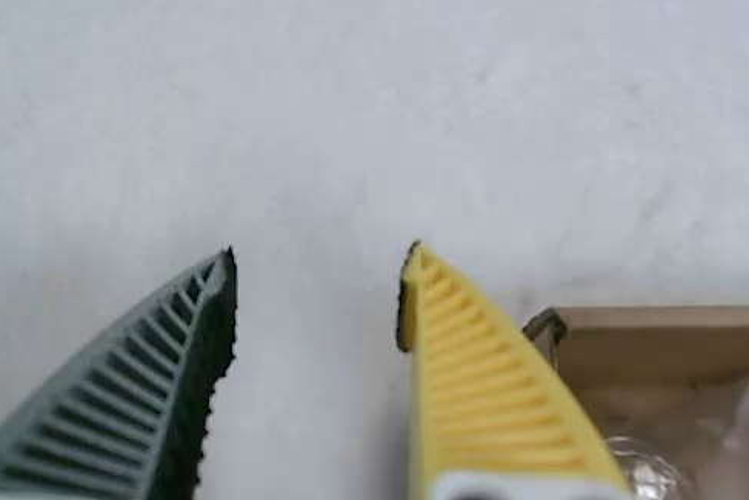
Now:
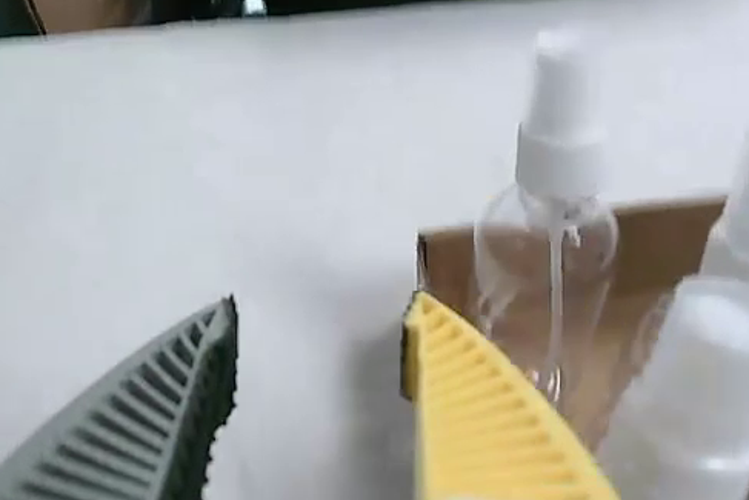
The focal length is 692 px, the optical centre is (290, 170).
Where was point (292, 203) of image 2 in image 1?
[311, 157]
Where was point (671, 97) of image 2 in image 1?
out of view
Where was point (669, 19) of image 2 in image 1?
out of view
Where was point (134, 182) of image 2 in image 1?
[72, 83]
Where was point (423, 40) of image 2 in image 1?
out of view
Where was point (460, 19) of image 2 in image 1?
out of view
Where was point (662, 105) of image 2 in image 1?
out of view
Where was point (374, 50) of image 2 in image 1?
out of view
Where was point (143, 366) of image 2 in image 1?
on the gripper
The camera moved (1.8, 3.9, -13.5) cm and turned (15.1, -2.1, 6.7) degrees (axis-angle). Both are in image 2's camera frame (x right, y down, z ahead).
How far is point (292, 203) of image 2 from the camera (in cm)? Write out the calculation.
Match in image 1: (311, 157)
Lens distortion: small
Without the rotation = (311, 157) rotated by (-15.1, 2.1, -6.7) degrees = (347, 339)
Shift in y = 339 − 203 = 136 px
Pixels from centre = 339 − 170 = 169 px
Depth = (focal length × move down − pixels from centre × move ahead) / shift = (692 × 3.9 − 169 × (-13.5)) / 136 = (2698.8 − (-2281.5)) / 136 = 4980.3 / 136 = 36.6 cm
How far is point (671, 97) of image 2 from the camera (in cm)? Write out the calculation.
Match in image 1: out of view, so can't triangulate
Estimated depth ≈ 39.5 cm
